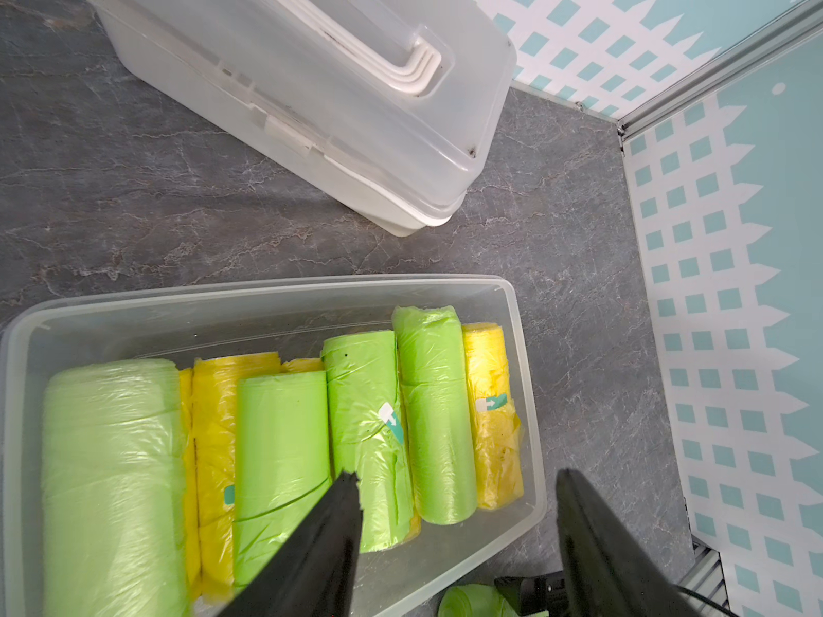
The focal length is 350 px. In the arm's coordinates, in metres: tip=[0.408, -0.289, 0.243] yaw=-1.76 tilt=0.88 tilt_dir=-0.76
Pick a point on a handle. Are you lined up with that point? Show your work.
Handle: at (421, 75)
Going straight down, the gripper lands at: (327, 436)
Gap right in the picture ~ 0.030 m
Gap up in the picture ~ 0.217 m
Picture right, in the arm's axes = (cos(yaw), sin(yaw)) = (cos(-1.76), sin(-1.76)) = (-0.188, -0.982)
Picture up, in the arm's axes = (-sin(yaw), cos(yaw)) = (0.982, -0.188)
Move = gap right * picture right + gap up * picture up = 0.030 * (-0.188, -0.982) + 0.217 * (0.982, -0.188) = (0.207, -0.070) m
Target = tip + move = (0.408, -0.289) + (0.207, -0.070) = (0.615, -0.359) m
Length of the move = sqrt(0.207**2 + (-0.070)**2) = 0.219 m
Lined up (within 0.02 m)? 0.219 >= 0.02, so no
